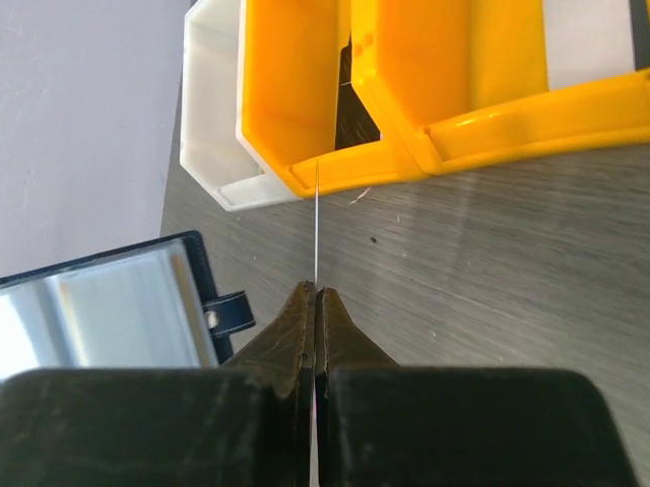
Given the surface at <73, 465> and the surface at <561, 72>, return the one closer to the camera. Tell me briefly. Going with the surface at <73, 465>.
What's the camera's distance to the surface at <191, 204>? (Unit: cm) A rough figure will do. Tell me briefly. Depth: 58 centimeters.
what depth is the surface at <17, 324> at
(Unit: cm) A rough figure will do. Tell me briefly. Depth: 22 centimeters.
